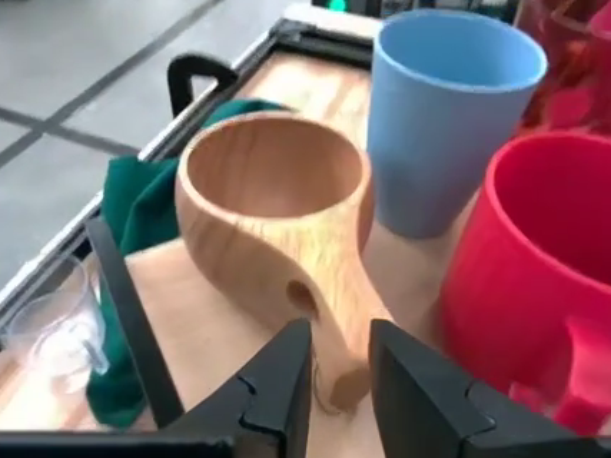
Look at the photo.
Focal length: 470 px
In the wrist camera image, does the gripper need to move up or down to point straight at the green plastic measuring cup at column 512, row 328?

I don't see any green plastic measuring cup in this image.

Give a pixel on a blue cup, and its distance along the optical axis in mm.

column 450, row 106, 194 millimeters

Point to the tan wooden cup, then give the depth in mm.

column 271, row 189, 256 millimeters

